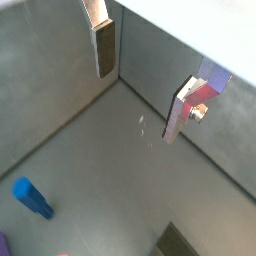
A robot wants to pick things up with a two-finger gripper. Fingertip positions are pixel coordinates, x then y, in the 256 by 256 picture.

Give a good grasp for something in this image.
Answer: [[19, 215], [42, 181]]

